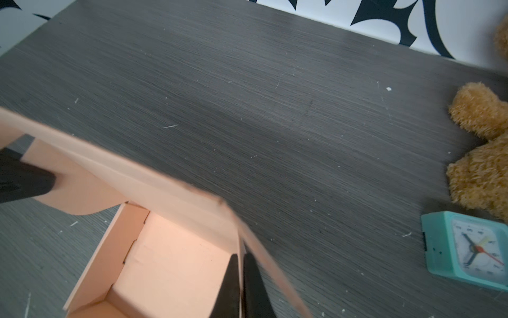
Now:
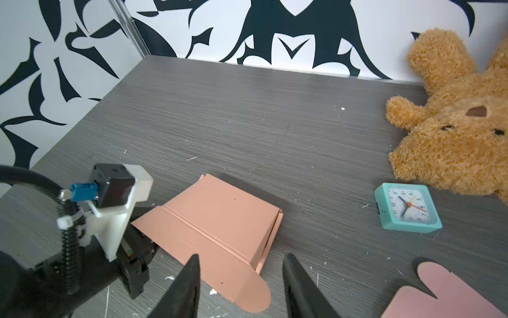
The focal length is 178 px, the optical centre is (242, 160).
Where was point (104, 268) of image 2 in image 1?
moved
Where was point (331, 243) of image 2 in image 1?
[354, 282]
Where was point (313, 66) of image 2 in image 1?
[354, 21]
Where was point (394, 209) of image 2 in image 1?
[457, 253]
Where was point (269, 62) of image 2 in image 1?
[293, 5]
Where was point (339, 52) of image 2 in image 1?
[396, 5]
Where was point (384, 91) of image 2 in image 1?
[447, 73]
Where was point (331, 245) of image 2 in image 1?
[354, 285]
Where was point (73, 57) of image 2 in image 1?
out of view
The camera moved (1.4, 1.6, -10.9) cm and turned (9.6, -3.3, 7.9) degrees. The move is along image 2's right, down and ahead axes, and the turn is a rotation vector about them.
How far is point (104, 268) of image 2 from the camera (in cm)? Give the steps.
Match in image 1: it moved, so can't triangulate
Estimated depth: about 19.1 cm
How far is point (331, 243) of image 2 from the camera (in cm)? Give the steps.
Match in image 1: (354, 282)
Lens distortion: small, but non-square pixels can throw off triangulation
Estimated depth: about 27.3 cm
